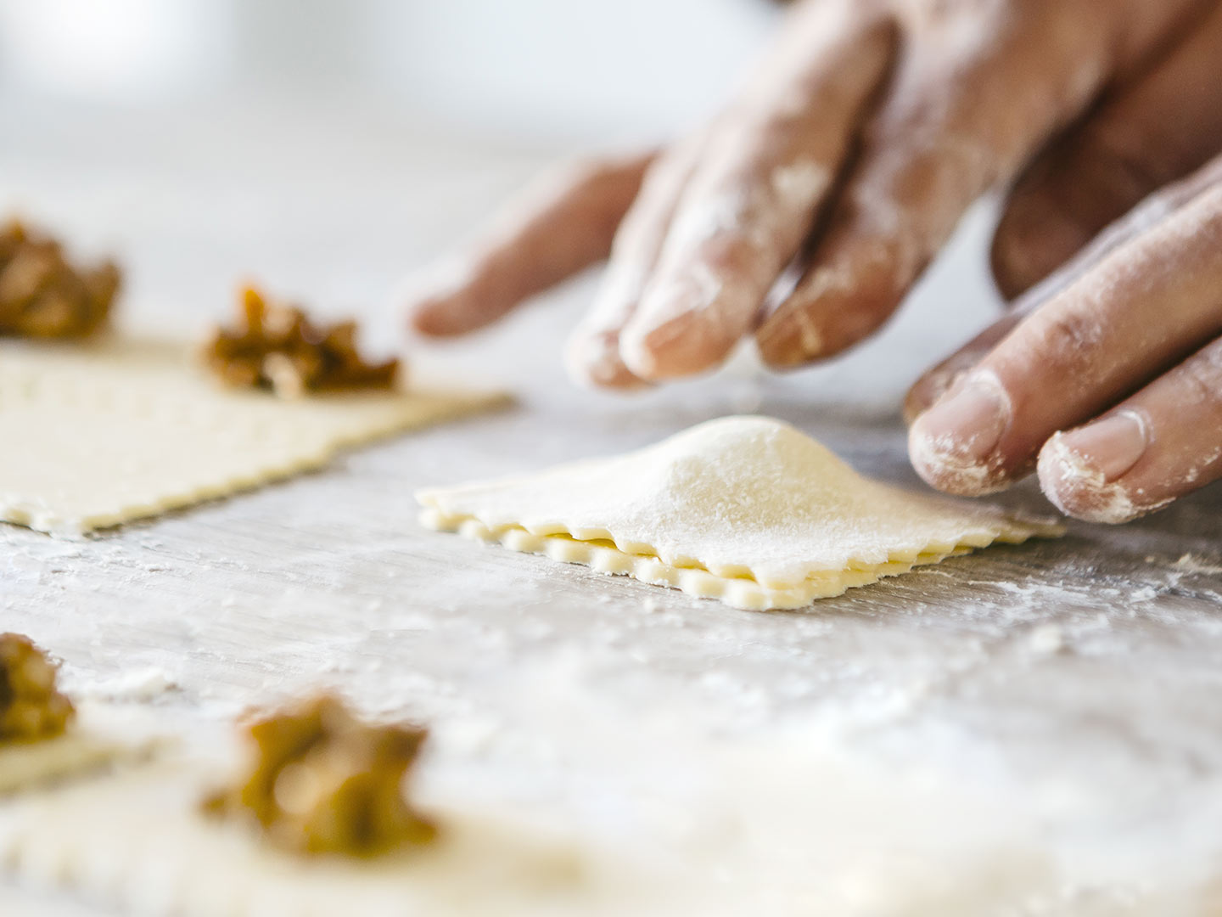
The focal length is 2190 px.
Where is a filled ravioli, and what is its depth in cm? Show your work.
Position in the image: (725, 514)
Edge pixels: (423, 504), (1058, 529)
Size in pixels = √((1058 - 423)² + (529 - 504)²) = 635 px
Real size ≈ 8.9 cm
Depth = focal length · real size / size in pixels = 2190 · 8.9 / 635 = 30.7 cm
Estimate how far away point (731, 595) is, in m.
0.290
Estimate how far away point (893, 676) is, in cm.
27.2
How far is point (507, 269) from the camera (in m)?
0.418
